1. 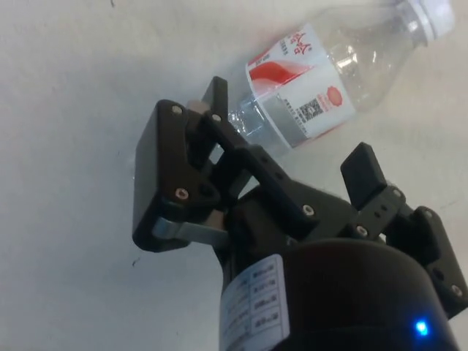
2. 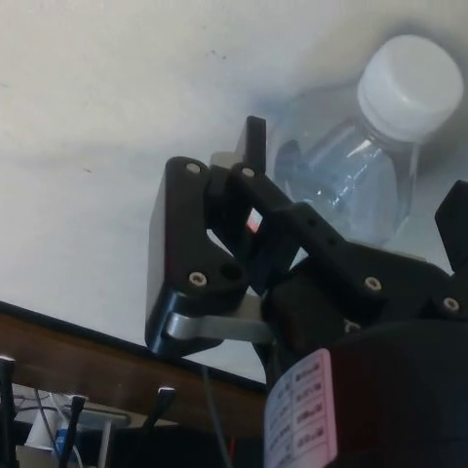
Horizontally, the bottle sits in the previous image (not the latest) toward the right.
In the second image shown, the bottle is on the right.
